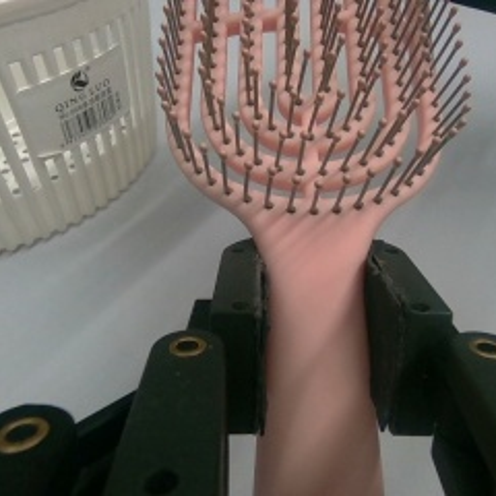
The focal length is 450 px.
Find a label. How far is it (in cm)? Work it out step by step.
Pixel: (75, 102)
Endpoints: (64, 75), (91, 133)
Size in pixels = sqrt((91 - 64)^2 + (133 - 75)^2) = 64 px
True size: about 2.6 cm
Depth = focal length * true size / size in pixels = 450 * 2.6 / 64 = 18.3 cm
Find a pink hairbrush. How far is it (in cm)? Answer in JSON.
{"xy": [311, 178], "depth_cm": 9.2}
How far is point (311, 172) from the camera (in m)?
0.092
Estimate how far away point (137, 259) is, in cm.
20.6
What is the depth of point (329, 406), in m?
0.086
